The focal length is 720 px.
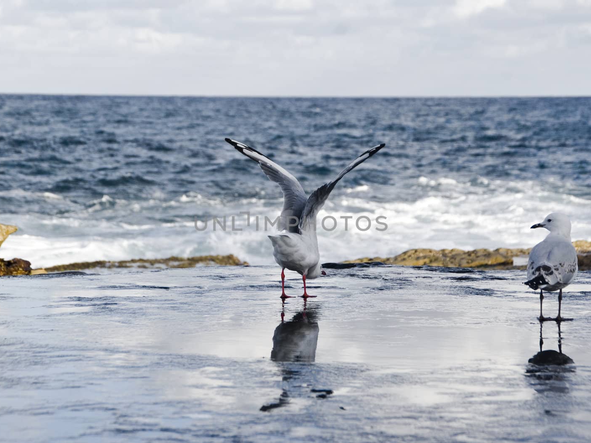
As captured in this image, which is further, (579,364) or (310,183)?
(310,183)

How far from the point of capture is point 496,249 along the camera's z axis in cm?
1321

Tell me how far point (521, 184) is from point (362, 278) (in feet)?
62.7

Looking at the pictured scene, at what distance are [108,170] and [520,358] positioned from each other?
25.6 metres

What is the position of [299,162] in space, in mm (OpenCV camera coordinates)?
(163, -2557, 31190)

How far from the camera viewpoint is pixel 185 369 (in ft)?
15.7

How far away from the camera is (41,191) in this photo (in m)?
24.8

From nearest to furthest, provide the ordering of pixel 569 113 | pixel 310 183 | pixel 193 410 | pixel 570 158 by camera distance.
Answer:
pixel 193 410
pixel 310 183
pixel 570 158
pixel 569 113

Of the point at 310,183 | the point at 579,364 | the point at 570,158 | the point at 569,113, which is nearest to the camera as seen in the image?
the point at 579,364

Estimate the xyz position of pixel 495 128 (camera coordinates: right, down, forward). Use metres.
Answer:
(13.10, -6.07, 47.36)

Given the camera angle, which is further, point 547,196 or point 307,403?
point 547,196

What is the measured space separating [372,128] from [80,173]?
76.7 feet

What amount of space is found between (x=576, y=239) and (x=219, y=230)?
29.9ft

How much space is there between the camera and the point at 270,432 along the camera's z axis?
3.66 meters

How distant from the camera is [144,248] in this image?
1728 cm

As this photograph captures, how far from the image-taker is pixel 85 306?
698 centimetres

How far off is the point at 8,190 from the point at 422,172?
15.7 meters

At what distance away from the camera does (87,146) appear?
3560cm

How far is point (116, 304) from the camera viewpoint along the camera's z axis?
7.15m

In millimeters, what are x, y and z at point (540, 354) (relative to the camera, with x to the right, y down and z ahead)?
(1750, 955, 5179)

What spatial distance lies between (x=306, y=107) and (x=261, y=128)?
3111cm

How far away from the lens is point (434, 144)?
3875cm

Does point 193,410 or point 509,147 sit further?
point 509,147
